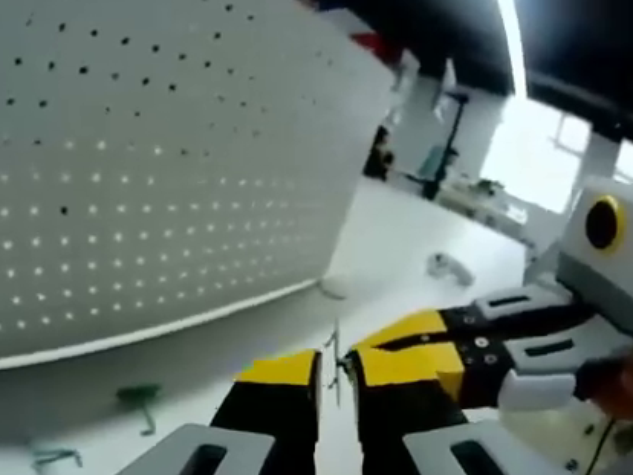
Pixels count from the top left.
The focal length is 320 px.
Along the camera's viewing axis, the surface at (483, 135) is 4.253m out.
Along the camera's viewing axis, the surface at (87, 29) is 0.142m out.
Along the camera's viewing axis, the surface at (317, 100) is 0.354m out.
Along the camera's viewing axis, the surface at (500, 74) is 3.832m out.
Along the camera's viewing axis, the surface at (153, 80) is 0.202m out.
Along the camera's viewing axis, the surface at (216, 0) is 0.200m out.
